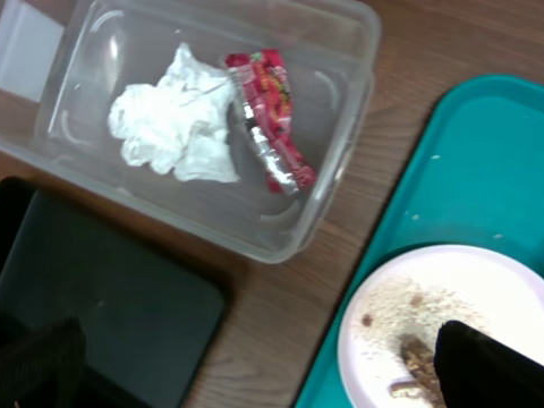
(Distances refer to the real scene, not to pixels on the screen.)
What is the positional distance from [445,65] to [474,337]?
1.034 ft

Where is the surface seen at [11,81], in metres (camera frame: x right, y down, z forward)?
(-0.244, -0.115, 0.336)

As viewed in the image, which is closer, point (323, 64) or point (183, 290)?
point (323, 64)

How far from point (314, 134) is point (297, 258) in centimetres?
11.9

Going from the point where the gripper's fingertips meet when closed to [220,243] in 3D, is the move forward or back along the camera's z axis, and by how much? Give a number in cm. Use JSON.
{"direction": "forward", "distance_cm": 16.3}

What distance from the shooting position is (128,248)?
381 mm

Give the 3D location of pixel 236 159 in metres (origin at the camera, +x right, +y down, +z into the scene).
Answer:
(-0.035, -0.043, 0.358)

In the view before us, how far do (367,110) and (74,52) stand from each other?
1.027 ft

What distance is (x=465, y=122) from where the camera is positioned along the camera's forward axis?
0.326 metres

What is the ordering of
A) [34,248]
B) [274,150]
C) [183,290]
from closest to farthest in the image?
[274,150] < [183,290] < [34,248]

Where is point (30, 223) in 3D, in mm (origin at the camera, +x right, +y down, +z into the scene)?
(-271, 22, 401)

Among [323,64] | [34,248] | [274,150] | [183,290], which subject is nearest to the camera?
[274,150]

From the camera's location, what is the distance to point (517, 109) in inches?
12.58

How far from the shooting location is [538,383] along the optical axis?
2.52 inches

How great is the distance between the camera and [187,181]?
1.210ft

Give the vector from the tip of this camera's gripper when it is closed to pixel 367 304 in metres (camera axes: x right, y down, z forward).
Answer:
(0.088, 0.055, 0.233)

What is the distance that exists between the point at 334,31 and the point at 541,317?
28.3 cm

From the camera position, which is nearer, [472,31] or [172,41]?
[472,31]

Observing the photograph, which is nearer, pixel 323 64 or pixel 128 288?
pixel 323 64

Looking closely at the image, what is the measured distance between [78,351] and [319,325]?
0.932 feet

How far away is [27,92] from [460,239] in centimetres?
43.2

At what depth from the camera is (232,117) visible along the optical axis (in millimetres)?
342

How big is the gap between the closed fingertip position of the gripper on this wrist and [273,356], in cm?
28.4

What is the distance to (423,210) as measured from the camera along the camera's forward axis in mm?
330

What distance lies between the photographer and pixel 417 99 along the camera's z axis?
33.7 centimetres

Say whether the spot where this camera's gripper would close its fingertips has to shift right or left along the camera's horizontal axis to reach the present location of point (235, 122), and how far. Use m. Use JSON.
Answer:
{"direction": "left", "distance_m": 0.031}

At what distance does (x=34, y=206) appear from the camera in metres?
0.400
